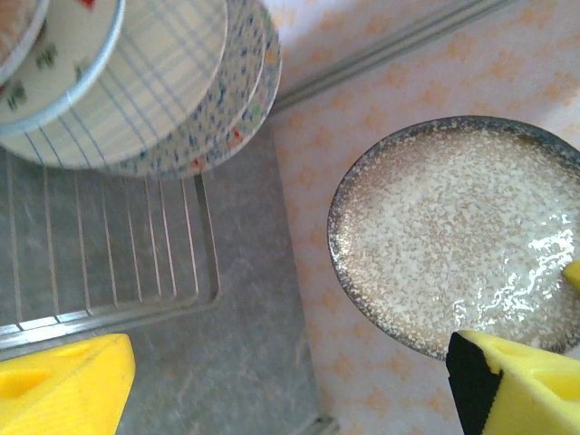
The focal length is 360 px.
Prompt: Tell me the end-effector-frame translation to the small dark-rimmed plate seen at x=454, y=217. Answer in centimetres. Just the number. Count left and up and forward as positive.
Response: (-17.6, -9.4, 27.7)

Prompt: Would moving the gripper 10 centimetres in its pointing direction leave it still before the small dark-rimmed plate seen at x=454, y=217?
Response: Yes

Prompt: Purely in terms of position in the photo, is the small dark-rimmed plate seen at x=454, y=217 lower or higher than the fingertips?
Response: Higher

